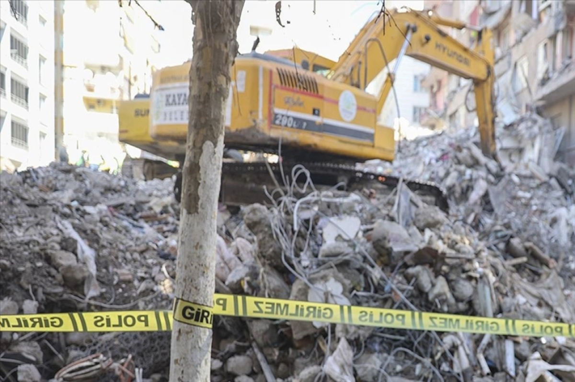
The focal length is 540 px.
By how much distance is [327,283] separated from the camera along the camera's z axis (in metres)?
4.84

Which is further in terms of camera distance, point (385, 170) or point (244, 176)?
point (385, 170)

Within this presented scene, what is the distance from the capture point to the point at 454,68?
1062 centimetres

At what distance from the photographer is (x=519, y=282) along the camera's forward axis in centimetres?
631

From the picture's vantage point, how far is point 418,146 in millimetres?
21703

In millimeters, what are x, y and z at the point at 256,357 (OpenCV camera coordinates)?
(-272, 1443, 4633)

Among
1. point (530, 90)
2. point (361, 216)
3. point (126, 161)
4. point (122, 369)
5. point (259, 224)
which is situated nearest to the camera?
point (122, 369)

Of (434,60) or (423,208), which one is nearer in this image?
(423,208)

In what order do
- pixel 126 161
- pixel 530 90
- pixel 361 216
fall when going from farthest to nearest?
pixel 530 90 → pixel 126 161 → pixel 361 216

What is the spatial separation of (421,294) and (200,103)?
330 cm

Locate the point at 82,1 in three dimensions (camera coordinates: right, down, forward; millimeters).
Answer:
(-8879, -8206, 23156)

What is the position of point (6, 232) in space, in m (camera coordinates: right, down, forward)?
(-3.16, 0.46, 6.02)

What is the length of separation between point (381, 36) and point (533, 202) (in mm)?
7508

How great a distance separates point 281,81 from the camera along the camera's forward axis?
6.82 m

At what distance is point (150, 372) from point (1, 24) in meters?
5.40

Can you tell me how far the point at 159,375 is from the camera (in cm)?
450

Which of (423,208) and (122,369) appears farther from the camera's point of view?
(423,208)

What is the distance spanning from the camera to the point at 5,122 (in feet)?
31.8

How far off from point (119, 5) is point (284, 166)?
4.99 m

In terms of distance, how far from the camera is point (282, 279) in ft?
16.6

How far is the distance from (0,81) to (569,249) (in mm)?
10349

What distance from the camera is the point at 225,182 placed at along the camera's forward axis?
7965mm

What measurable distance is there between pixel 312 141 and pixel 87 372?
4.14 metres
